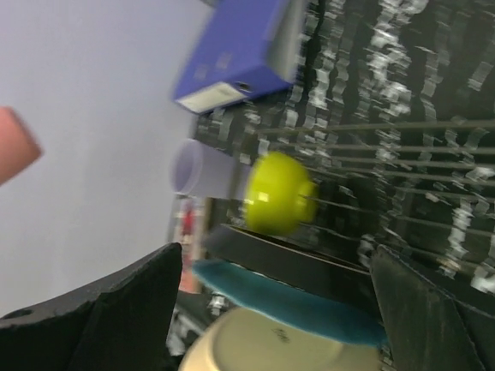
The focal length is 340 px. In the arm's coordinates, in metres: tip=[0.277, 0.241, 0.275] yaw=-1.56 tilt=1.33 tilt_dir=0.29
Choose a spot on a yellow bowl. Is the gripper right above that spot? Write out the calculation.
Yellow bowl: at (280, 194)
Where the gripper would land: (478, 288)
Offset right in the image: about -0.152 m
Offset up in the image: about 0.110 m
Image right, in the arm's axes = (cos(yaw), sin(yaw)) = (cos(-1.56), sin(-1.56)) = (0.011, -1.000)
Image up, in the arm's axes = (-sin(yaw), cos(yaw)) = (1.000, 0.011)
Move = offset right * image right + offset up * image up = -0.152 * (0.011, -1.000) + 0.110 * (1.000, 0.011) = (0.108, 0.153) m
Target = tip + move = (0.277, 0.241) + (0.108, 0.153) = (0.385, 0.394) m
Distance to move = sqrt(0.108^2 + 0.153^2) = 0.187 m
Lined up (within 0.02 m)? 0.187 >= 0.02, so no
